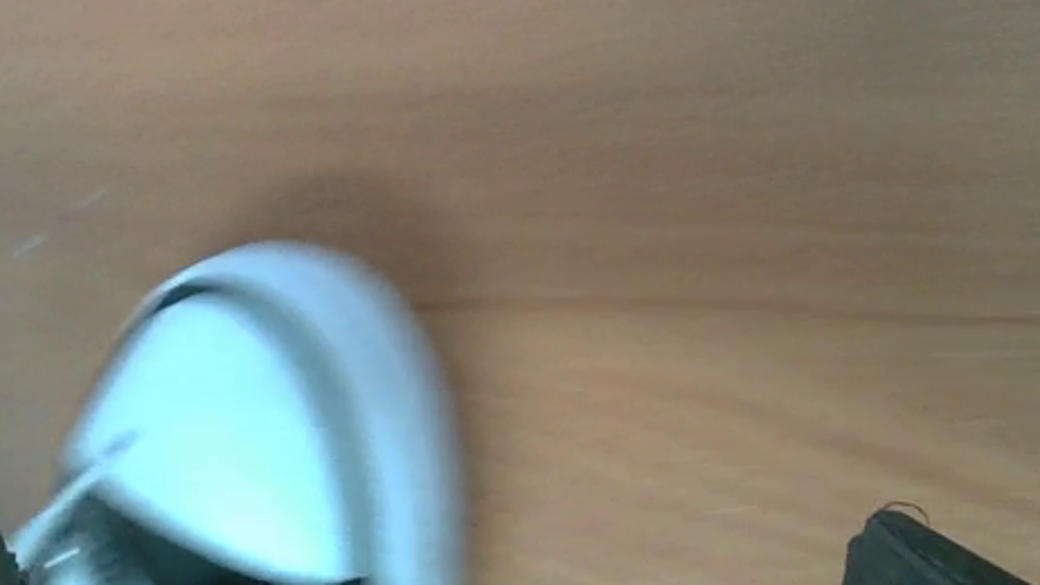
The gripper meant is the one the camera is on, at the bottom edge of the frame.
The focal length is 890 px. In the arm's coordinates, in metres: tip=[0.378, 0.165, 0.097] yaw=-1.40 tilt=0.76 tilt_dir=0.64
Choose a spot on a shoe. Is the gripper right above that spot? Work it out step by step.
Shoe: pixel (241, 561)
Where the gripper would land: (598, 505)
Error right in the picture ≈ -0.059 m
Error up in the picture ≈ -0.010 m
Picture right, in the arm's axes = (cos(yaw), sin(yaw)) = (cos(-1.40), sin(-1.40)) = (0.170, -0.985)
Picture up, in the arm's axes = (-sin(yaw), cos(yaw)) = (0.985, 0.170)
Move = error right · picture right + error up · picture up = -0.059 · (0.170, -0.985) + (-0.010) · (0.985, 0.170) = (-0.020, 0.056) m
Goal = tip + move = (0.378, 0.165) + (-0.020, 0.056) = (0.358, 0.221) m
Length of the move = √((-0.020)² + 0.056²) = 0.059 m
Lined up (within 0.02 m)? 0.059 ≥ 0.02, so no
